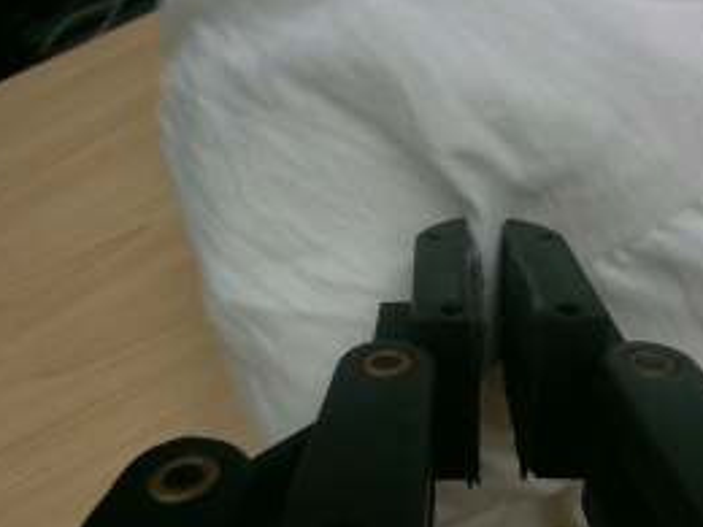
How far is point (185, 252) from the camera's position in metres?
0.27

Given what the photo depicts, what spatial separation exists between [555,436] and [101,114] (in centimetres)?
33.5

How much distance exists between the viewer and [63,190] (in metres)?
0.32

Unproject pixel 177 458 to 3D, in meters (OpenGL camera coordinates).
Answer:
(-0.017, -0.020, -0.063)

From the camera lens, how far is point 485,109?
15.6 cm

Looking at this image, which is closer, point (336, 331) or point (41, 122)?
point (336, 331)

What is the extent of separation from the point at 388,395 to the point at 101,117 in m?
0.33

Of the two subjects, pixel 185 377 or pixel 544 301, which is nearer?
pixel 544 301

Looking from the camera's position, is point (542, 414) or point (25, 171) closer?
point (542, 414)

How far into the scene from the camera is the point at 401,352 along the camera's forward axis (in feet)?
0.24

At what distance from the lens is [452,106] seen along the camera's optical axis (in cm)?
15.7

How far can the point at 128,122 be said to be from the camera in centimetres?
33.6

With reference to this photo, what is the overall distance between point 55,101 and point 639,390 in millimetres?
385

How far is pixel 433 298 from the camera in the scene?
0.08 metres

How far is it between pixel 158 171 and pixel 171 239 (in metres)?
0.05

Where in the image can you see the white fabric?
(615,131)

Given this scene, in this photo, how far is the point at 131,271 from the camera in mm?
269

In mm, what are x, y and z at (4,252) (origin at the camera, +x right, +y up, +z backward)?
(-163, 5, -302)
